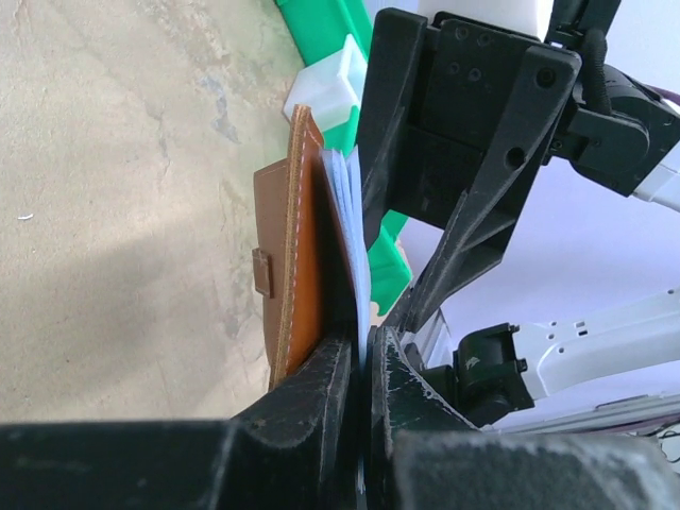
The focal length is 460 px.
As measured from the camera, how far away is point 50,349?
8.56 inches

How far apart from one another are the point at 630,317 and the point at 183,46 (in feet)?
1.497

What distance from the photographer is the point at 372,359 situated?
4.22 inches

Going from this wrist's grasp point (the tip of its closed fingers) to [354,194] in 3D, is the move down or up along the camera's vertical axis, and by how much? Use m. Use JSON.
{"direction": "up", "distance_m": 0.040}

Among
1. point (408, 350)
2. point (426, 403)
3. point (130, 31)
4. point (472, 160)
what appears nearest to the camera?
point (426, 403)

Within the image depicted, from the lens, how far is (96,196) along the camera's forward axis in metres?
0.263

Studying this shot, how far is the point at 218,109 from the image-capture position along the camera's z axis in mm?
393

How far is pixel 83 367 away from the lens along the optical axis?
22.7cm

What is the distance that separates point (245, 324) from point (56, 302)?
0.435 feet

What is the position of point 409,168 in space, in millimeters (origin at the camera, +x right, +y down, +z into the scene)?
(36, -44, 233)

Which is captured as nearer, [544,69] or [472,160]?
[544,69]

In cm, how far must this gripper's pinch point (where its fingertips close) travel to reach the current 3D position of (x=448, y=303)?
67.0

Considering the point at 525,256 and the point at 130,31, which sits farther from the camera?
the point at 525,256

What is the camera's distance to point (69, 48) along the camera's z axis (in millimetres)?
278

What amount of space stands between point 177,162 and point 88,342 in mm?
144

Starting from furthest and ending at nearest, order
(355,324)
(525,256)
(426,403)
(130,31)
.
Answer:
(525,256)
(130,31)
(355,324)
(426,403)

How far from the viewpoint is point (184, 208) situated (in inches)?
12.62

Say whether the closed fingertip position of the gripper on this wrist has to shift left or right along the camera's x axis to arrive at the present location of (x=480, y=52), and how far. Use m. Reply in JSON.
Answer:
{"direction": "right", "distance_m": 0.051}

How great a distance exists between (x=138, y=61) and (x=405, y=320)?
0.268 meters

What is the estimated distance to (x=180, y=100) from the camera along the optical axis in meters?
0.352

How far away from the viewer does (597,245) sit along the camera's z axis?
2.201 feet

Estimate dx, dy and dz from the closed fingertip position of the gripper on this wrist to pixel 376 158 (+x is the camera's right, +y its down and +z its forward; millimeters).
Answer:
(7, -67, 50)

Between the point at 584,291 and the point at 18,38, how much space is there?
732 mm

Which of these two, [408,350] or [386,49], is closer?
[386,49]

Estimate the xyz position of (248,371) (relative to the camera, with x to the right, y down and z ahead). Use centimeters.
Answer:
(-6.3, 8.1, 32.6)

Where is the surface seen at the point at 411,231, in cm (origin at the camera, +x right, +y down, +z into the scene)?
(12.0, -3.9, 75.2)

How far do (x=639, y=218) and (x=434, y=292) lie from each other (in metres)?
0.621
